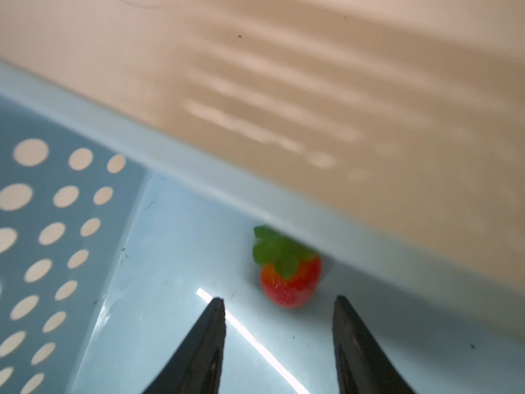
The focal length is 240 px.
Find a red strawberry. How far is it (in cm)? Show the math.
Pixel: (291, 272)
Edge pixels: (252, 255), (315, 287)
Apparent size = √((315 − 252)² + (287 − 255)²) = 71 px
Physical size ≈ 3.0 cm
Distance from the camera = focal length × physical size ÷ apparent size = 240 × 3.0 ÷ 71 = 10.1 cm
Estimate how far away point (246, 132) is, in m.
0.124
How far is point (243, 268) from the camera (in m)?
0.117
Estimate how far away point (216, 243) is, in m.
0.120
